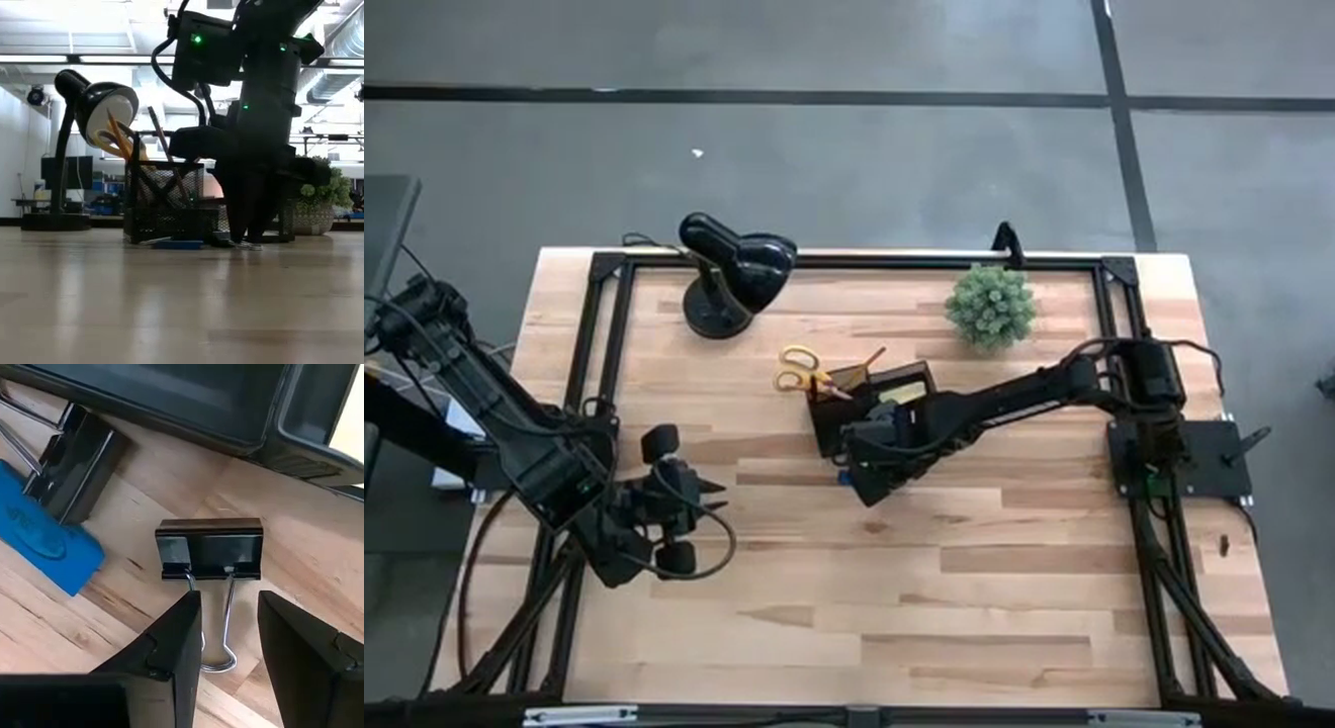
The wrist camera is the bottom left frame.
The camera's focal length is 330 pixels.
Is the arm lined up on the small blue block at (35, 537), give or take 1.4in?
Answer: No.
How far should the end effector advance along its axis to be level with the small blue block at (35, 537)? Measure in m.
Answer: 0.007m.
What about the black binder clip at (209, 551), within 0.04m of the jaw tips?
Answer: Yes.
